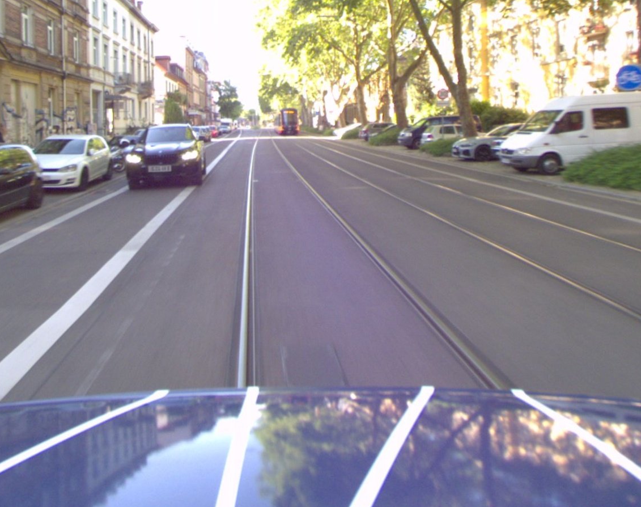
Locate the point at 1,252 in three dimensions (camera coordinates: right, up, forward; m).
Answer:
(-4.68, -0.01, 7.21)

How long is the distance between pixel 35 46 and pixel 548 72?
1340 inches

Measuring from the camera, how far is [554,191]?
49.7ft

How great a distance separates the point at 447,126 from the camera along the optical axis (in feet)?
101

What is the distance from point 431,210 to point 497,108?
107 feet

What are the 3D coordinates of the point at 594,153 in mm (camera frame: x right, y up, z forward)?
(8087, 3139, 16381)

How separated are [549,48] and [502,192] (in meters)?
29.1

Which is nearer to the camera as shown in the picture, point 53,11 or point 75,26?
point 53,11

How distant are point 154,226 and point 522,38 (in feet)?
131

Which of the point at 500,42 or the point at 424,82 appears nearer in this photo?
the point at 500,42

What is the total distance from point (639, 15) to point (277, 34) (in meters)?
32.4

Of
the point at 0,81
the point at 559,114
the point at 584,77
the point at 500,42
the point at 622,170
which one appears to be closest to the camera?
the point at 622,170

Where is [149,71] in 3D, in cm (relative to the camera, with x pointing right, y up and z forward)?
(-1791, 1870, 4955)

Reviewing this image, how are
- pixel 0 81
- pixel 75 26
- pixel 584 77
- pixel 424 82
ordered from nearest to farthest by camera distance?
pixel 0 81
pixel 75 26
pixel 584 77
pixel 424 82

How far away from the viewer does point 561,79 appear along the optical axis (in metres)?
36.5

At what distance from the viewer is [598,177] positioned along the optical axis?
46.1 feet

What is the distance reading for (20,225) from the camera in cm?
917

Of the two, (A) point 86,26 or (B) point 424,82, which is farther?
(B) point 424,82

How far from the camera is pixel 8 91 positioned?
66.1ft

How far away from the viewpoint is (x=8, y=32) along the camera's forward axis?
63.8 ft

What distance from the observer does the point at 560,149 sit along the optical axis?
16242 millimetres

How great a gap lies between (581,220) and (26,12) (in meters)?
24.6

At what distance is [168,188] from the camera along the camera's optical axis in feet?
45.6
